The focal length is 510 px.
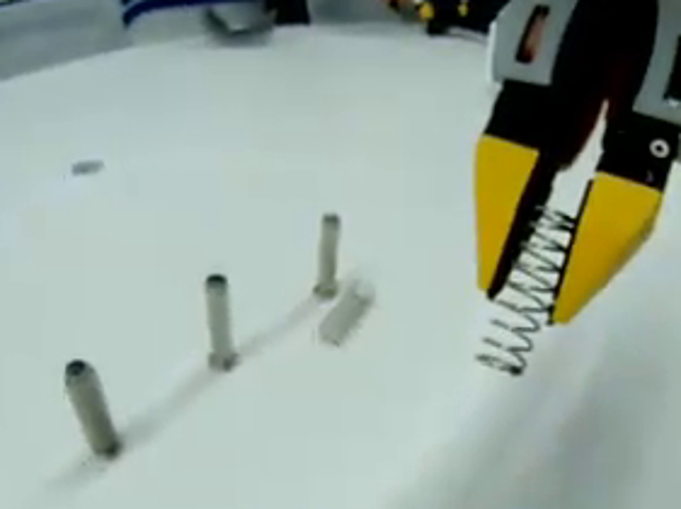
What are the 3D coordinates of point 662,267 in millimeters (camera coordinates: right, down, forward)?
(308, 7, 425)

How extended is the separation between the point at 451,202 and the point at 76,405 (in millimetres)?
377

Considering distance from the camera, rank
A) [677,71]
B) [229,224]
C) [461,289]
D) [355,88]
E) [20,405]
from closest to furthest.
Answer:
[677,71] < [20,405] < [461,289] < [229,224] < [355,88]

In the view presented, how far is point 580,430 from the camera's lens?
25.7 centimetres

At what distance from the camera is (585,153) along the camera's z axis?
2.209ft

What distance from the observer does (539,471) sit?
23.3 centimetres

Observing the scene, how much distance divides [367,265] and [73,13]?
3.090 feet

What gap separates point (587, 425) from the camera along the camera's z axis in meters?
0.260

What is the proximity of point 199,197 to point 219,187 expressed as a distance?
0.96 inches

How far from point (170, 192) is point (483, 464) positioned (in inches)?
13.71

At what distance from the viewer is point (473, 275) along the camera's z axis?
14.91 inches

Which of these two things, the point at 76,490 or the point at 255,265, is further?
the point at 255,265

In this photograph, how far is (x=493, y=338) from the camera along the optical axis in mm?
320

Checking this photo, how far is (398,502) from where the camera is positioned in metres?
0.215

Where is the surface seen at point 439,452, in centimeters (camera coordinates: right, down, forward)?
(4.9, 9.9, 24.2)

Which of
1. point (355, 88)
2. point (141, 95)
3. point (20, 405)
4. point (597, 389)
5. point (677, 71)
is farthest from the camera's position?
point (355, 88)

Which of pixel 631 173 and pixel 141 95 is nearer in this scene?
pixel 631 173

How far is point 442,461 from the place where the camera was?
237 millimetres

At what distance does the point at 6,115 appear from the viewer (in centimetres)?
63.2

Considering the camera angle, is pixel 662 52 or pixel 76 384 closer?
pixel 662 52

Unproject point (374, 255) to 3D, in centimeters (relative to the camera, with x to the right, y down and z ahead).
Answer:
(2.5, 0.1, 38.8)

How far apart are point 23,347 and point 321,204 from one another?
271 mm

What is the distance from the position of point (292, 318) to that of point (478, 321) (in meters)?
0.123
